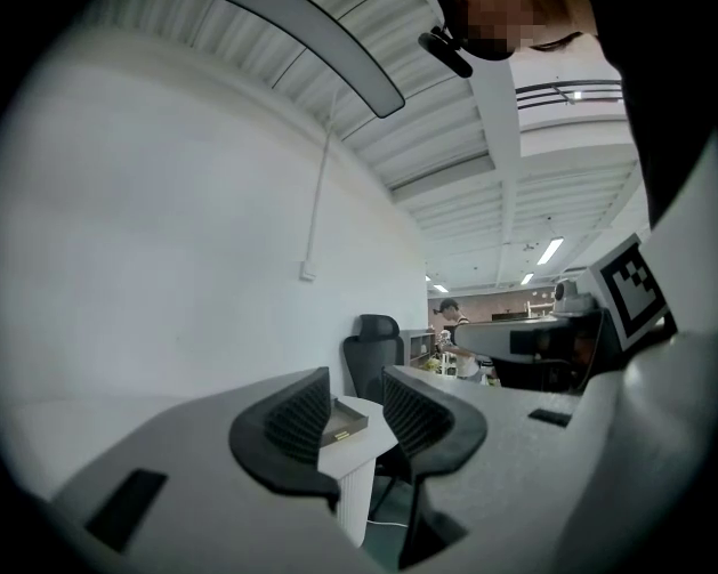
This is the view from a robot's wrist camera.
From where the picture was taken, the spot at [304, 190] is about 0.867 metres away.
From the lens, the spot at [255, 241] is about 0.646 metres away.
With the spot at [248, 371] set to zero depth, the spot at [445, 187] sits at 0.931 metres.
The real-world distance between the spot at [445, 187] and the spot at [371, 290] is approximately 1.321 metres.
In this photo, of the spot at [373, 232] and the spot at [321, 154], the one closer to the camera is the spot at [321, 154].
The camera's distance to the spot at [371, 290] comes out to 1.294 metres.
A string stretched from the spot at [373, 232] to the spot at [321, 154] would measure 0.722 metres.
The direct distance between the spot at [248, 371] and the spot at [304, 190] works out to 0.941 metres.
